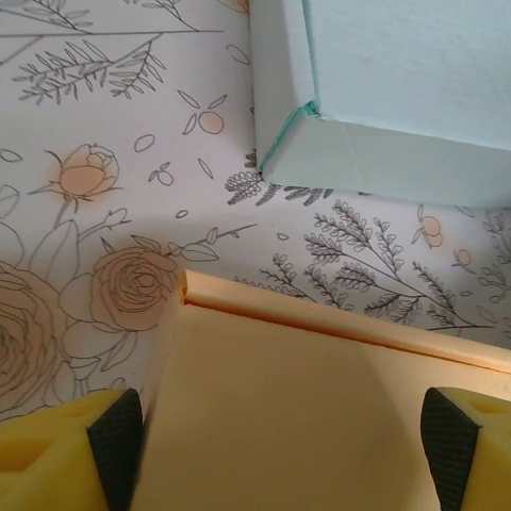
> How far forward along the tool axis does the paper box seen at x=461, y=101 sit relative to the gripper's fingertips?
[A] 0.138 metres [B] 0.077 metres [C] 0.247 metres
[B] 0.077 metres
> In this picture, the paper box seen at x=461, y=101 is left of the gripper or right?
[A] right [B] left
[A] right
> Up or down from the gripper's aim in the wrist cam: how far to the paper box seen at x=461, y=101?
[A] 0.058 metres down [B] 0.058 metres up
[B] 0.058 metres up
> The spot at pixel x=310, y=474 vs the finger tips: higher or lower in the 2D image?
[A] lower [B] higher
[A] lower
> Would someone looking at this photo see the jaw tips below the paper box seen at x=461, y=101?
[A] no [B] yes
[B] yes
